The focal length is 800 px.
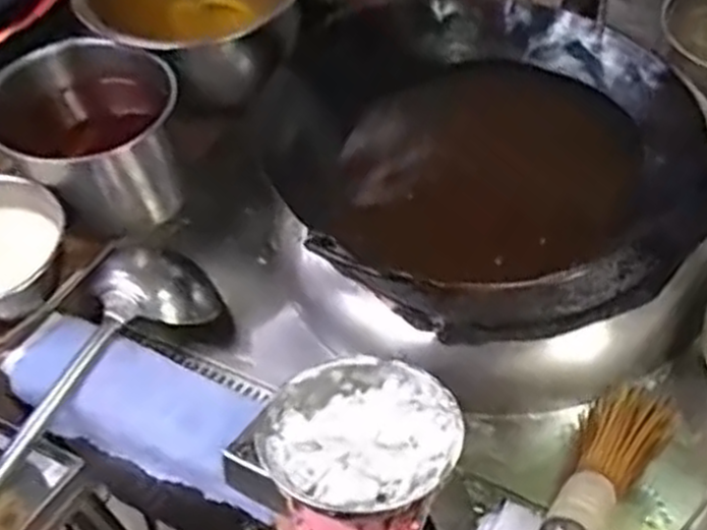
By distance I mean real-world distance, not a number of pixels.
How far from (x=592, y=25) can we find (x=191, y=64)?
1.541 ft

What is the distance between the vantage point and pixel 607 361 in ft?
2.74

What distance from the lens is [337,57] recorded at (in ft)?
3.29

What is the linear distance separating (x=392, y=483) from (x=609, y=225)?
34.8 centimetres

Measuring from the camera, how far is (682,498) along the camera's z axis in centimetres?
76.8

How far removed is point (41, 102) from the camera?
1038mm

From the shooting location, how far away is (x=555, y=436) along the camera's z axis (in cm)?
81.7

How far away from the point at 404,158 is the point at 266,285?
0.766 ft

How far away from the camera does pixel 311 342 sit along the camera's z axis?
1.04 meters

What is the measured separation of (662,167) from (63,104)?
2.294 ft

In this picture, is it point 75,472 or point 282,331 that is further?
point 282,331

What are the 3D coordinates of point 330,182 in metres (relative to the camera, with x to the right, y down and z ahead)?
(-0.020, -0.083, 0.888)

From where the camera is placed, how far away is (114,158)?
3.047 feet

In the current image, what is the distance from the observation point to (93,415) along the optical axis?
0.85m

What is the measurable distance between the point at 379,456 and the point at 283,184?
332 mm

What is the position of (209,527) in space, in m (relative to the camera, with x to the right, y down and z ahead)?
(-0.275, 0.508, 1.557)

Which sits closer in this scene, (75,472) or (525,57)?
(75,472)

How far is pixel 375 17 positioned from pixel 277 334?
39.5 cm

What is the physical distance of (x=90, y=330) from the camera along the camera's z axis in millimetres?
926

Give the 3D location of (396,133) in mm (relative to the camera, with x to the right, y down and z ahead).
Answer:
(51, -140, 914)

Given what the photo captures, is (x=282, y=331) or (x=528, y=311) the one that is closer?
(x=528, y=311)
